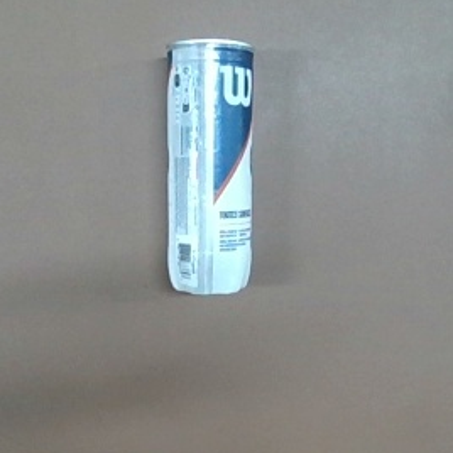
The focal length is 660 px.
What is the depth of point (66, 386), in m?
0.666
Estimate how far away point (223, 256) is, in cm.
56.4
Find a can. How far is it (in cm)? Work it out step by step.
Position in the image: (208, 87)
Edge pixels: (210, 39), (210, 293)
Apparent size = 293 - 39 = 254 px
Physical size ≈ 20.7 cm
Distance from the camera = focal length × physical size / apparent size = 660 × 20.7 / 254 = 53.8 cm
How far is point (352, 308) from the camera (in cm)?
64.1
